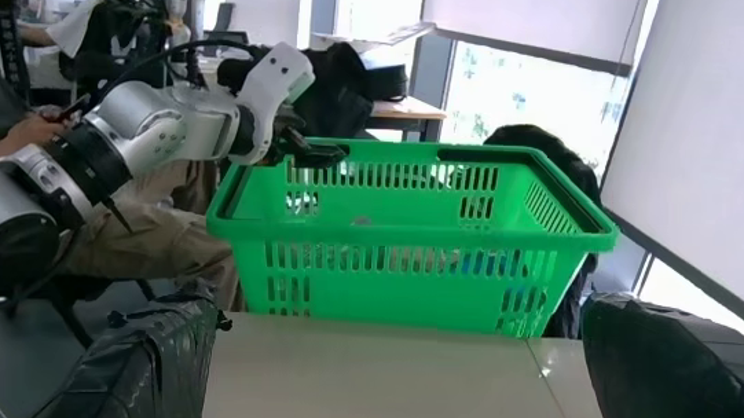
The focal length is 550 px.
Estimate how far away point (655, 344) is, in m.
0.078
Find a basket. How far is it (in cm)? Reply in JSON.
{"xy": [451, 213], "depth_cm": 80.6}
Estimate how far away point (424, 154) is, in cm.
76.7
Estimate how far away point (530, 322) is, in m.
0.597
